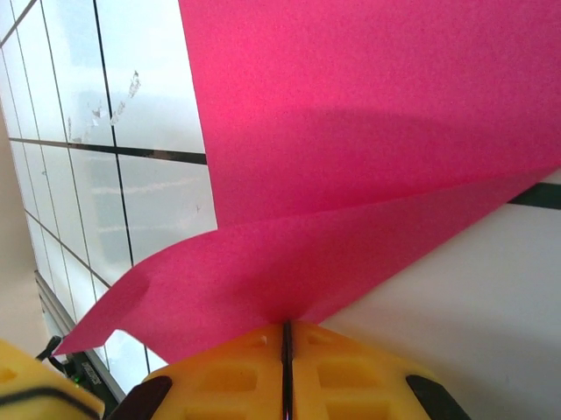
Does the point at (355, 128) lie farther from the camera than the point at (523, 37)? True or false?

true

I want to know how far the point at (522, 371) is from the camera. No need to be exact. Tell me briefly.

Maybe 62 mm.

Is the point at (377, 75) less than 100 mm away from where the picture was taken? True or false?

true

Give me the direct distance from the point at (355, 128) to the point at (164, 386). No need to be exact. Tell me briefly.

roughly 63 mm

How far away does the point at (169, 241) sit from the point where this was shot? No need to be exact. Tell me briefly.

About 159 mm from the camera.

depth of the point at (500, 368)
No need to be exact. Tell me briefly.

Approximately 65 mm.

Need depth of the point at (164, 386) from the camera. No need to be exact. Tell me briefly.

Looks like 61 mm.

